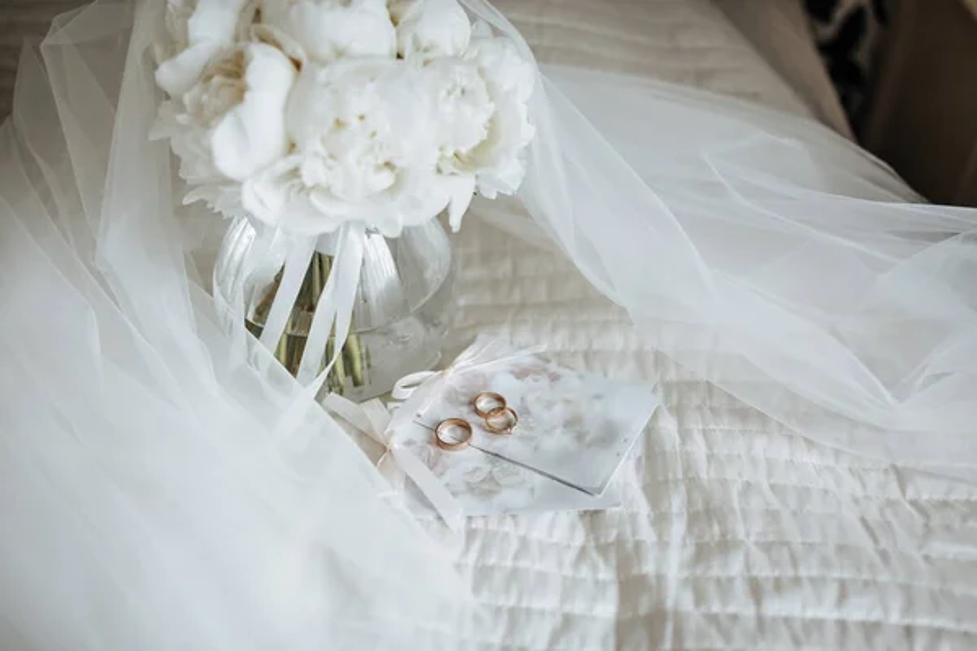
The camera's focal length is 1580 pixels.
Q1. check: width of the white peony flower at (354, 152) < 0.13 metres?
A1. Yes.

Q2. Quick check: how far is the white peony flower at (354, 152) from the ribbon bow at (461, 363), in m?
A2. ~0.218 metres

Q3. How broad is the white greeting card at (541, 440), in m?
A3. Approximately 0.089 metres.

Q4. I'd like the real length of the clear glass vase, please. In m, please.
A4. Roughly 0.139 metres.

